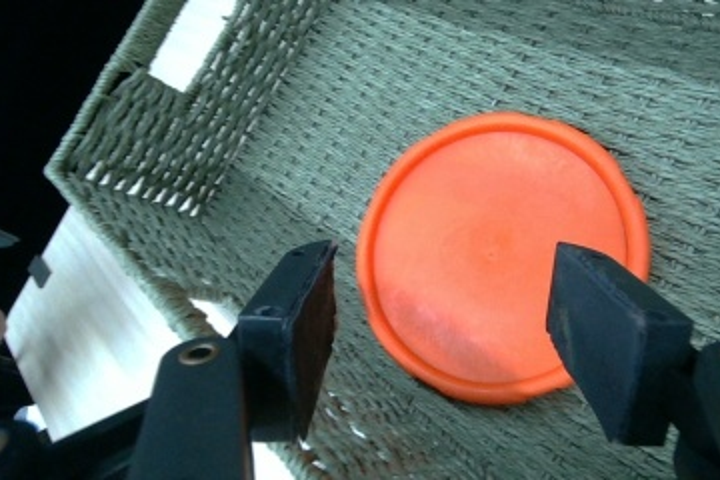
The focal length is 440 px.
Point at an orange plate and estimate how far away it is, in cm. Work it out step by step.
Location: (507, 185)
Endpoints: (411, 373), (581, 134)
Size in pixels = √((581 - 411)² + (373 - 134)²) = 293 px
Physical size ≈ 14.7 cm
Depth = focal length · physical size / size in pixels = 440 · 14.7 / 293 = 22.1 cm
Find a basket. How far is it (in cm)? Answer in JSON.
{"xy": [215, 175], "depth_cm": 35.5}
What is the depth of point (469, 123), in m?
0.242
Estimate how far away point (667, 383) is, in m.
0.069
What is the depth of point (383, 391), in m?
0.241
